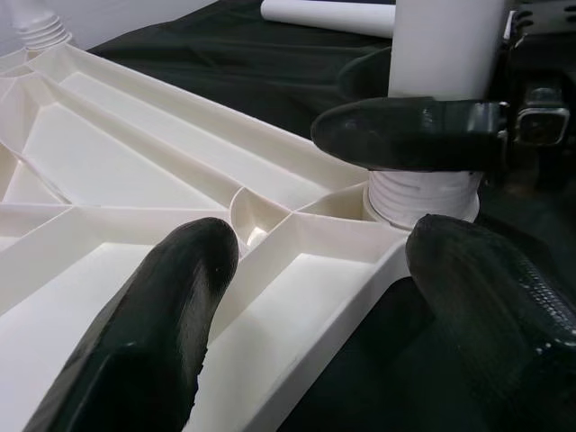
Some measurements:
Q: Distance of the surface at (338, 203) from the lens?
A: Approximately 21cm.
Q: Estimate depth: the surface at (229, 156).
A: Approximately 27cm.
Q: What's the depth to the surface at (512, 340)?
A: Approximately 6cm.
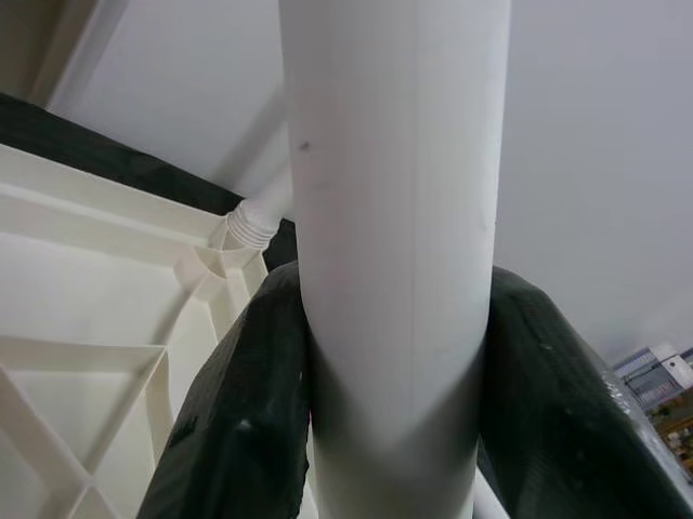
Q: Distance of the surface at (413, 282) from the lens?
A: Approximately 6cm.
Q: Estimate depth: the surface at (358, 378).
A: Approximately 7cm.
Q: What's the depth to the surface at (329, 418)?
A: Approximately 7cm.
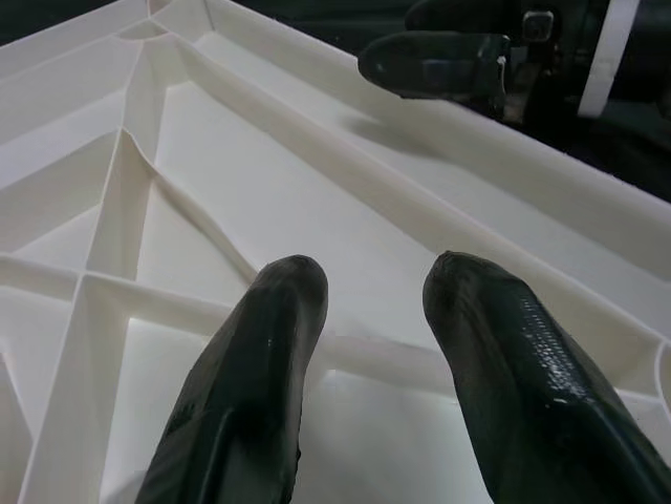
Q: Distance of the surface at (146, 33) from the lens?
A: Approximately 26cm.
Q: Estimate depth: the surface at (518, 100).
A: Approximately 19cm.
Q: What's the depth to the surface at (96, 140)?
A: Approximately 18cm.
